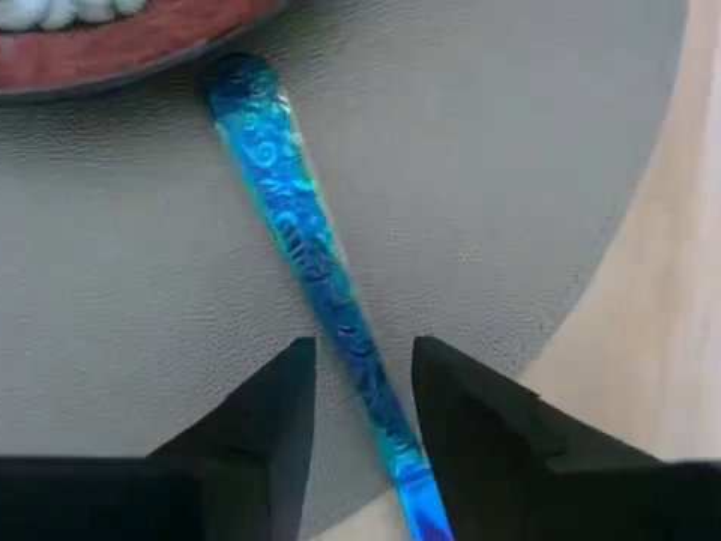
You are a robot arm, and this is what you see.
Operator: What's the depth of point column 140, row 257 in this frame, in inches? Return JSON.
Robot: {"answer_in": 4.7}
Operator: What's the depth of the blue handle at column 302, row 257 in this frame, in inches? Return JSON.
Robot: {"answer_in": 4.8}
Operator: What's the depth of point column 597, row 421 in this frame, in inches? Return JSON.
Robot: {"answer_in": 5.5}
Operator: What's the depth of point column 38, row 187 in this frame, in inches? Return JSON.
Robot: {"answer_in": 4.6}
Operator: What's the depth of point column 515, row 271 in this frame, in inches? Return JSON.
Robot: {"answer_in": 5.4}
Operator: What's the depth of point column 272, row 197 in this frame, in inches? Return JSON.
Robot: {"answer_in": 4.7}
